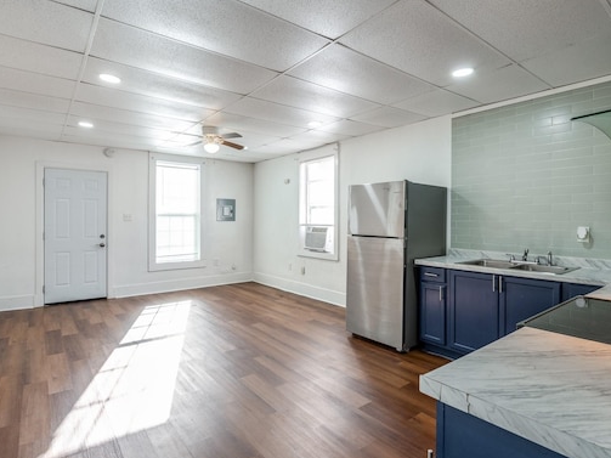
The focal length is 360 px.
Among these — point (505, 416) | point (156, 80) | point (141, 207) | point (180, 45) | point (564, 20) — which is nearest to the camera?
point (505, 416)

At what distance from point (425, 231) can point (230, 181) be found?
15.0 ft

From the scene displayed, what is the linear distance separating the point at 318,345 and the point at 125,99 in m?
3.12

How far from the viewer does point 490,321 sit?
3012 millimetres

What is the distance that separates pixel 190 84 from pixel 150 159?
359cm

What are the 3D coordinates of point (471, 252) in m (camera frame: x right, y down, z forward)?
(1.76, 0.24, 3.72)

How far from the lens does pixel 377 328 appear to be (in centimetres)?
376

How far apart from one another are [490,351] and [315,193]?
16.5 feet

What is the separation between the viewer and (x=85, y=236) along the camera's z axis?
5834 millimetres

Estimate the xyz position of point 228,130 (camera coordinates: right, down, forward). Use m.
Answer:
(-1.00, -1.30, 4.82)

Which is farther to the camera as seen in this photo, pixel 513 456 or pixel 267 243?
pixel 267 243

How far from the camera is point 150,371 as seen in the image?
3.23 metres

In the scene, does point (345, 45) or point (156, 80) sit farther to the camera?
point (156, 80)

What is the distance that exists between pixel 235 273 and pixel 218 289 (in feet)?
2.35

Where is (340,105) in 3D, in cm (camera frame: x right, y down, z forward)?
(36, -125, 362)

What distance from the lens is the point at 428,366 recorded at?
3219mm

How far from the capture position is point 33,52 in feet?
8.59

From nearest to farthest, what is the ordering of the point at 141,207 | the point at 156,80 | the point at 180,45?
the point at 180,45 < the point at 156,80 < the point at 141,207

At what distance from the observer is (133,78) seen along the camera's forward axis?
3043 mm

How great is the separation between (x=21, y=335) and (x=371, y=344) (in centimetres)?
389

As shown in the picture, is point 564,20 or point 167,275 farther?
point 167,275

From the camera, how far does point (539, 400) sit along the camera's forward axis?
2.54ft

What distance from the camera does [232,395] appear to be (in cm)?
275
